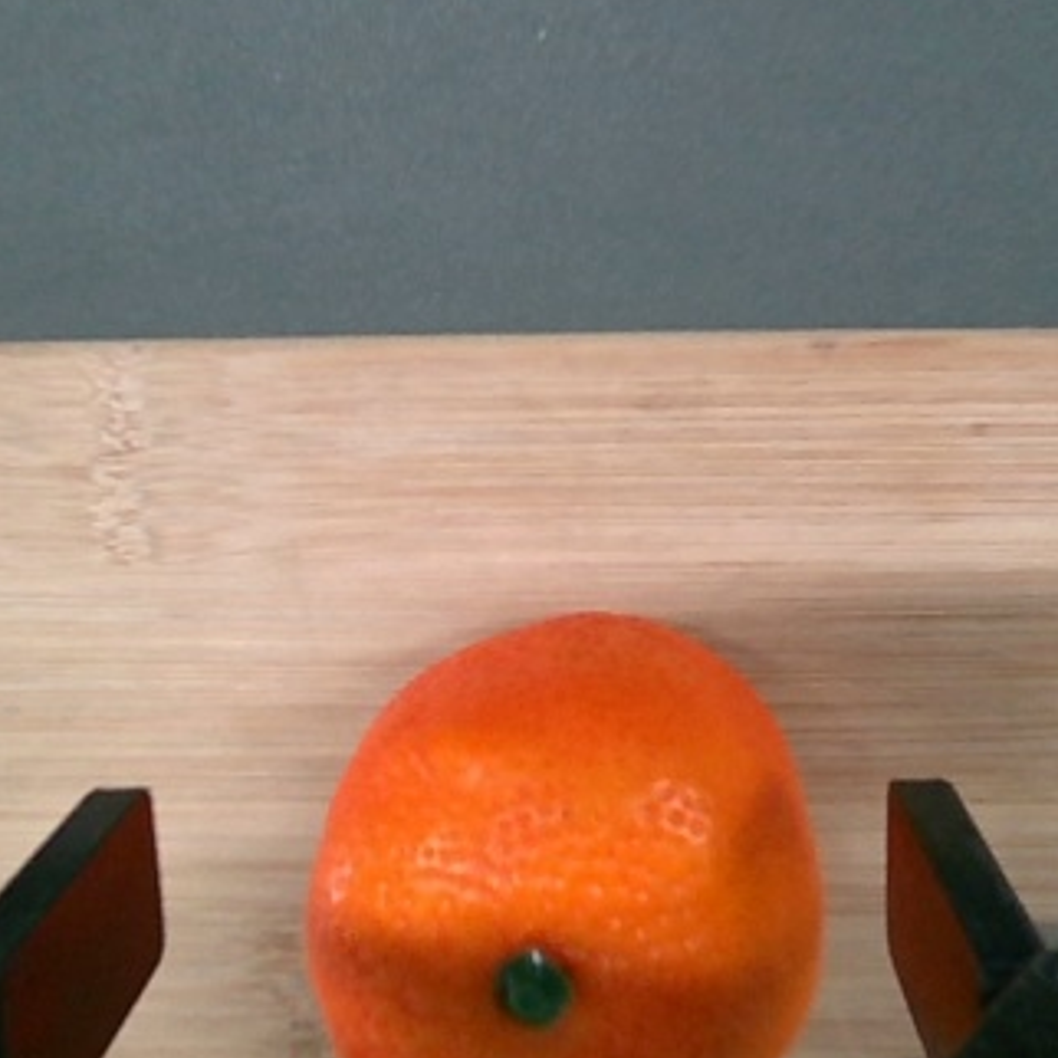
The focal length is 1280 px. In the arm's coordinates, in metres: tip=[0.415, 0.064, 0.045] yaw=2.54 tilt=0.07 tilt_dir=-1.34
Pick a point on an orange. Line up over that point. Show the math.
Orange: pixel (566, 885)
Going straight down, the gripper lands at: (527, 869)
Offset right in the picture ≈ 0.006 m
Offset up in the picture ≈ 0.007 m
Picture right, in the arm's axes = (cos(yaw), sin(yaw)) = (cos(2.54), sin(2.54)) = (-0.824, 0.566)
Picture up, in the arm's axes = (-sin(yaw), cos(yaw)) = (-0.566, -0.824)
Move = offset right * picture right + offset up * picture up = 0.006 * (-0.824, 0.566) + 0.007 * (-0.566, -0.824) = (-0.009, -0.002) m
Goal = tip + move = (0.415, 0.064) + (-0.009, -0.002) = (0.406, 0.062) m
Length of the move = sqrt((-0.009)^2 + (-0.002)^2) = 0.009 m
Already lined up (within 0.02 m)? 0.009 < 0.02, so yes
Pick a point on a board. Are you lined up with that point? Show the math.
Board: pixel (862, 507)
Going straight down, the gripper lands at: (527, 869)
Offset right in the picture ≈ 0.049 m
Offset up in the picture ≈ 0.041 m
Picture right, in the arm's axes = (cos(yaw), sin(yaw)) = (cos(2.54), sin(2.54)) = (-0.824, 0.566)
Picture up, in the arm's axes = (-sin(yaw), cos(yaw)) = (-0.566, -0.824)
Move = offset right * picture right + offset up * picture up = 0.049 * (-0.824, 0.566) + 0.041 * (-0.566, -0.824) = (-0.064, -0.006) m
Goal = tip + move = (0.415, 0.064) + (-0.064, -0.006) = (0.351, 0.058) m
Length of the move = sqrt((-0.064)^2 + (-0.006)^2) = 0.064 m
Lined up (within 0.02 m)? 0.064 >= 0.02, so no
